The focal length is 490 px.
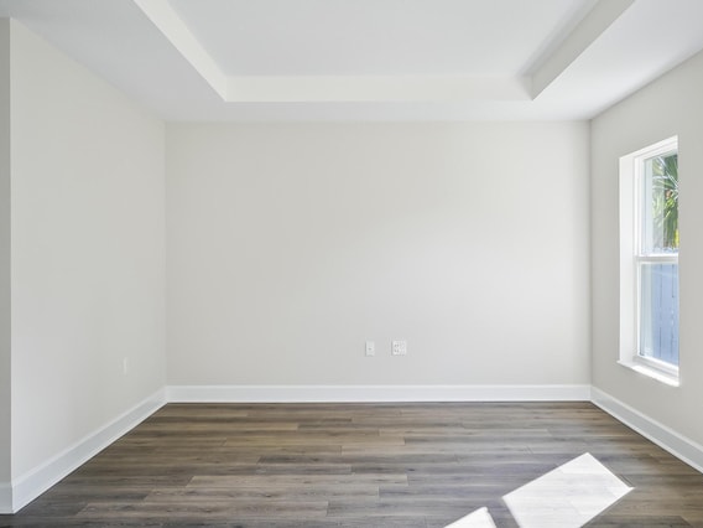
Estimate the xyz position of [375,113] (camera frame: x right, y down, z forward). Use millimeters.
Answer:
(201, -1240, 4035)

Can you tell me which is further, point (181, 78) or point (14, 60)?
point (181, 78)

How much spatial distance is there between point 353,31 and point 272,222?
73.4 inches

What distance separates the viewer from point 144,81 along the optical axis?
11.1ft

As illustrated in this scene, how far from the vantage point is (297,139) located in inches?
172

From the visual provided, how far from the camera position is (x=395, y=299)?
14.2 ft

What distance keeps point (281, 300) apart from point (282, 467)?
1678 millimetres

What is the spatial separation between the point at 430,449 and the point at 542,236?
216 cm

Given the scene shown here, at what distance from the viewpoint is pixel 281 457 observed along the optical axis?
3.12 metres

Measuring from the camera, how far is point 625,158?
3717 millimetres

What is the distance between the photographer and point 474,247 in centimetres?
430

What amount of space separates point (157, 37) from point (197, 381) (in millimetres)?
2851

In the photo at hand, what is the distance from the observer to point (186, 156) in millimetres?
4407

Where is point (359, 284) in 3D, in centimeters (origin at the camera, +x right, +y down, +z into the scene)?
(7, 18, 434)

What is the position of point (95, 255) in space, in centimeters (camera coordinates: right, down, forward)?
(-169, -5, 329)

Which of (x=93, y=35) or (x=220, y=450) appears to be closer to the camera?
(x=93, y=35)

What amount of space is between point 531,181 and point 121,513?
3825 mm

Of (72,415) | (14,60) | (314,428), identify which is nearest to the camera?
(14,60)

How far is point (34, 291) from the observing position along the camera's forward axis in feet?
8.74

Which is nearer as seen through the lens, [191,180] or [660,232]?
[660,232]

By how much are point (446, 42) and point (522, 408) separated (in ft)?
9.49

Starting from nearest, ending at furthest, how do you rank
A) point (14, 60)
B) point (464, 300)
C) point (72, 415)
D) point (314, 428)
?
point (14, 60) → point (72, 415) → point (314, 428) → point (464, 300)

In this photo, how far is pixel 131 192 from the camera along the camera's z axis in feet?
12.5
